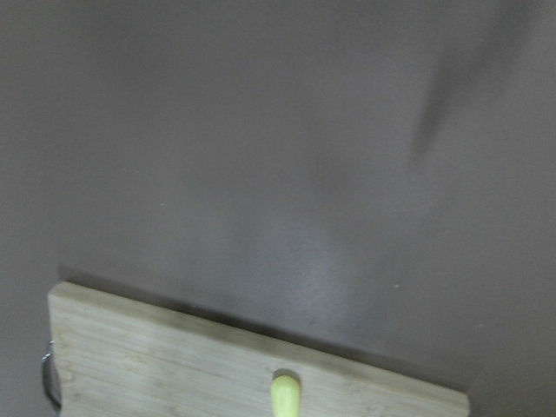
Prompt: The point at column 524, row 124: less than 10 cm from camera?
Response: No.

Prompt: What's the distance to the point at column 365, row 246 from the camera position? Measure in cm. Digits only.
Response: 26.7

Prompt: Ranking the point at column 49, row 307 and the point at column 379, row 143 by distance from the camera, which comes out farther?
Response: point at column 49, row 307

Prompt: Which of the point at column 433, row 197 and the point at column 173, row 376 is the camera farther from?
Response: point at column 173, row 376

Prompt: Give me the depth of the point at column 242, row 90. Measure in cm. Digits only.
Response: 23.4

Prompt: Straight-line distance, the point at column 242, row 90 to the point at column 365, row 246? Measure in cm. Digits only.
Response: 12.7

